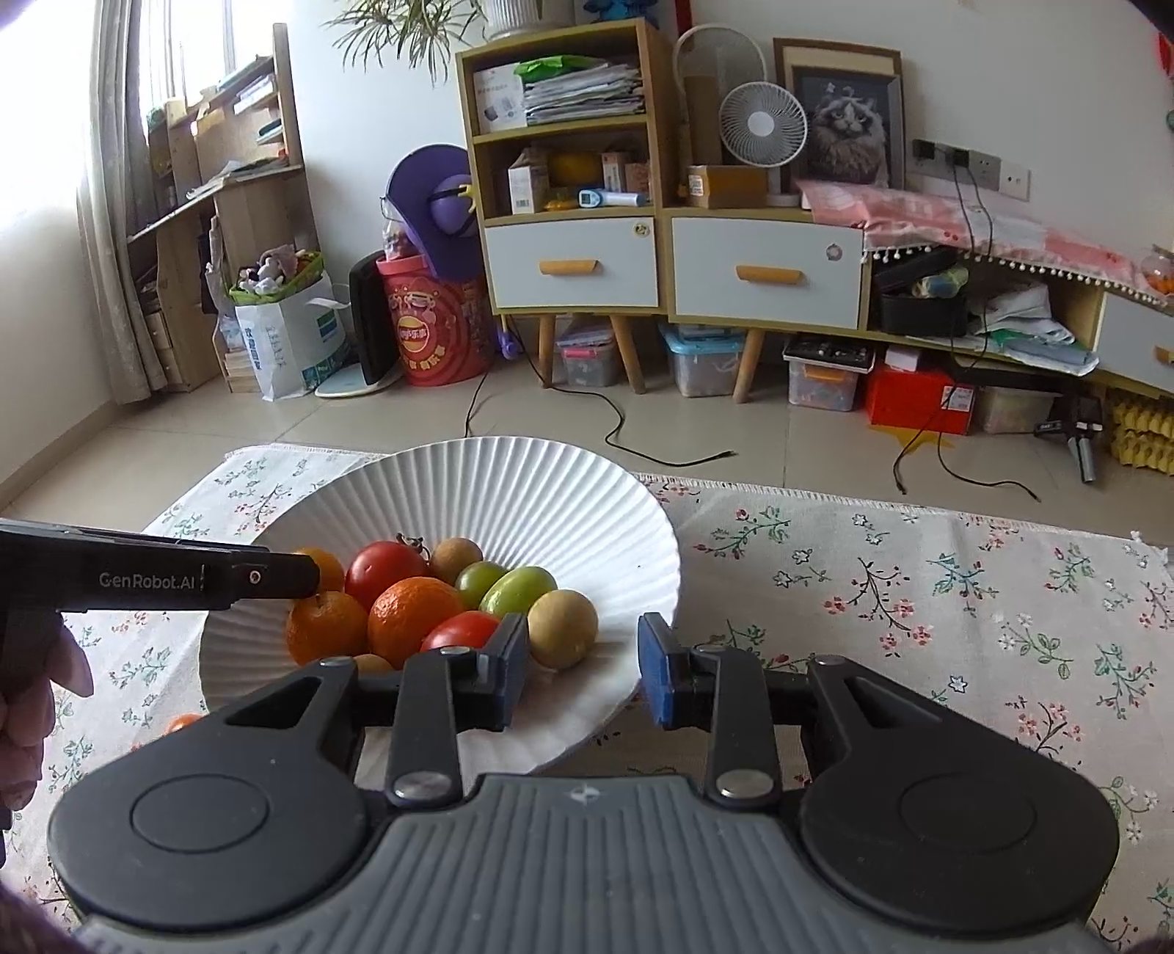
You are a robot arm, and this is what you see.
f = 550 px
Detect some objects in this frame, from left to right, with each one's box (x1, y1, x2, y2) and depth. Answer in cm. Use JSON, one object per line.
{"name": "white fluted plate", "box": [200, 437, 680, 787], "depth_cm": 25.4}
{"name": "white shopping bag", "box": [236, 272, 349, 401], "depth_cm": 133.9}
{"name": "brown round fruit", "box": [285, 591, 368, 666], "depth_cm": 19.0}
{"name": "brown round fruit", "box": [295, 547, 346, 593], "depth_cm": 22.0}
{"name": "red tomato", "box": [344, 541, 429, 611], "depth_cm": 22.3}
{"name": "red bucket", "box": [376, 256, 494, 387], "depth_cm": 125.5}
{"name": "purple hat", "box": [386, 144, 484, 282], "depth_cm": 105.5}
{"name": "red tomato", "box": [420, 611, 500, 652], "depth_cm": 17.1}
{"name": "brown round fruit", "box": [429, 537, 484, 586], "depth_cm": 23.7}
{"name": "green fruit", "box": [454, 561, 506, 610], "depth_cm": 22.0}
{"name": "green fruit", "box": [479, 567, 557, 619], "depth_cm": 20.3}
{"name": "green fruit", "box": [528, 590, 599, 670], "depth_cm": 18.1}
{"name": "clear plastic storage box", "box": [557, 324, 621, 387], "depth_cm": 116.0}
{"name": "clear plastic storage box", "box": [660, 325, 745, 397], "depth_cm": 108.8}
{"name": "white electric fan", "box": [674, 23, 768, 98], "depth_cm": 83.4}
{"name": "white electric fan", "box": [719, 81, 809, 168], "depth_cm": 82.6}
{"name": "framed cat picture", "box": [774, 38, 905, 189], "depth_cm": 81.0}
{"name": "clear plastic storage box", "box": [786, 357, 864, 412], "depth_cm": 102.1}
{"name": "red box", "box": [866, 364, 975, 435], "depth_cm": 90.3}

